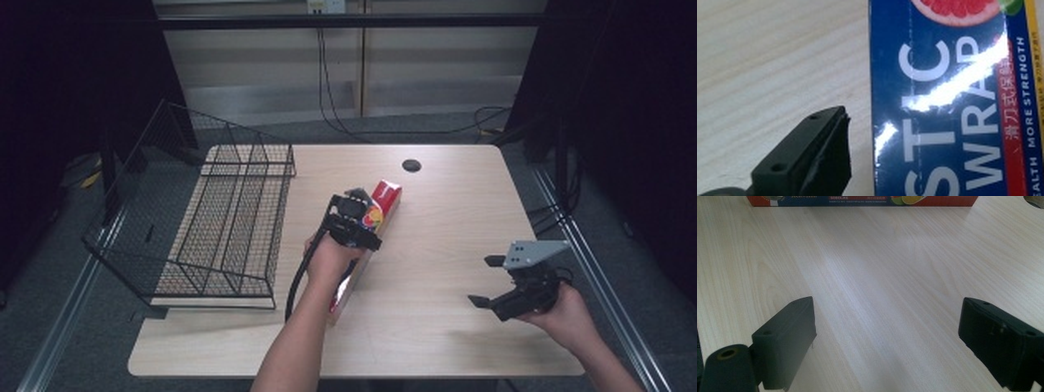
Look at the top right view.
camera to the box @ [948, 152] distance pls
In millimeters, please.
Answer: Somewhere near 71 millimeters.
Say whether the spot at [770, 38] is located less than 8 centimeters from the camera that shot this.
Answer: no
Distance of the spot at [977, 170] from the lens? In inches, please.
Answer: Roughly 2.7 inches from the viewpoint.
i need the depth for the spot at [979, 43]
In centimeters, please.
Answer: I'd say 7.5 centimeters.
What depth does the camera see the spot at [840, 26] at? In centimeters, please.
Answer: 15.1 centimeters from the camera.
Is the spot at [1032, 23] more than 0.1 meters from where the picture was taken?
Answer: no
